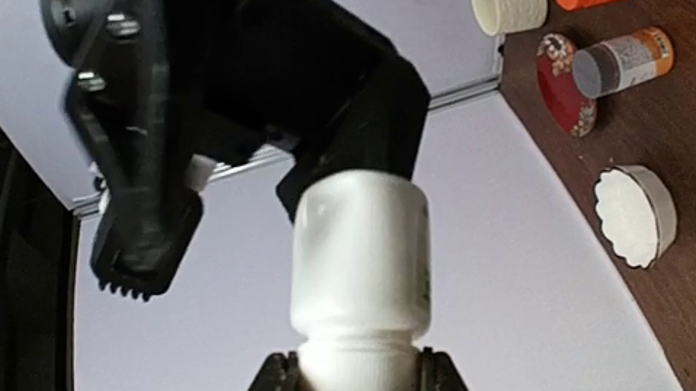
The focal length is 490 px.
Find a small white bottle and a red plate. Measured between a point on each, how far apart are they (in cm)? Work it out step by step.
Small white bottle: pixel (359, 308), depth: about 8.8 cm
Red plate: pixel (573, 109), depth: about 67.6 cm
Offset across the image: about 33.2 cm
Depth offset = 67.6 - 8.8 = 58.8 cm
Total distance = sqrt(offset across the image^2 + depth offset^2) = sqrt(33.2^2 + 58.8^2) = 67.5 cm
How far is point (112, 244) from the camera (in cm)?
17.0
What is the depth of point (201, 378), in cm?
70.2
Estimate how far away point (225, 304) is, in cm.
79.1
